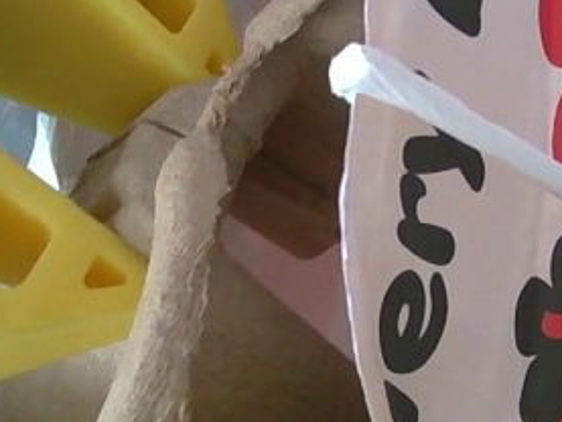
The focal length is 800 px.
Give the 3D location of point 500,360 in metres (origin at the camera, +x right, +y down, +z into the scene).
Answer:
(0.028, 0.019, 0.098)

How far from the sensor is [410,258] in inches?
3.34

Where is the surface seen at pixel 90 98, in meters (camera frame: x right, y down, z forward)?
(-0.033, -0.020, 0.144)

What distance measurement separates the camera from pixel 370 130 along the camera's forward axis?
8.2cm

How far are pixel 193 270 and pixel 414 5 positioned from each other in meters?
0.04

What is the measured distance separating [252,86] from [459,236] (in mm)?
34

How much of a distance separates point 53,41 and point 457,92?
7.4 centimetres

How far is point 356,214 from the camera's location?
81 millimetres

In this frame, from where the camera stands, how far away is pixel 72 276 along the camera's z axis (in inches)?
4.30

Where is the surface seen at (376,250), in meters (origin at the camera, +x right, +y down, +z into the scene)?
(0.010, 0.004, 0.082)

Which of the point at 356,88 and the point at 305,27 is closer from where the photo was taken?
the point at 356,88

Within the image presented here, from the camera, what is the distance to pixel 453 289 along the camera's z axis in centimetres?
9.0

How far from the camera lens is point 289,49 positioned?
0.347 ft

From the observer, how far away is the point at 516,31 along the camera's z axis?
0.10 m

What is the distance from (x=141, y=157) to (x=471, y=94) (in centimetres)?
4.6

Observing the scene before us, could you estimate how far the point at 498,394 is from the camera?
9.8 cm

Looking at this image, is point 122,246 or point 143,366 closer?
point 143,366

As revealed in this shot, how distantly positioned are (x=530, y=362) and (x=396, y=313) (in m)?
0.03

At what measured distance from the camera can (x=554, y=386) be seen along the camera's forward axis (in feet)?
0.35
